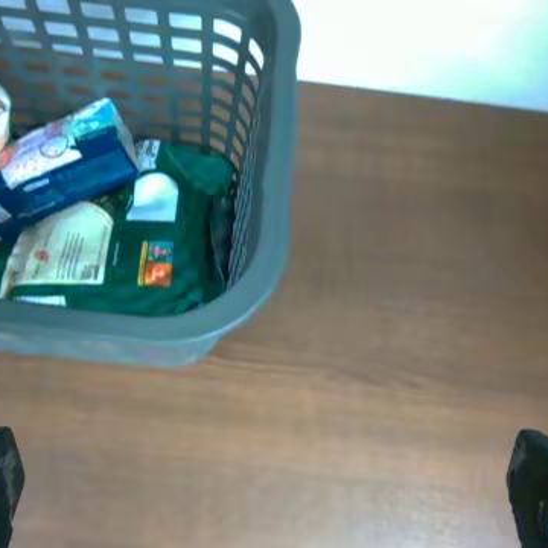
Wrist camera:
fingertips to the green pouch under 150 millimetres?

no

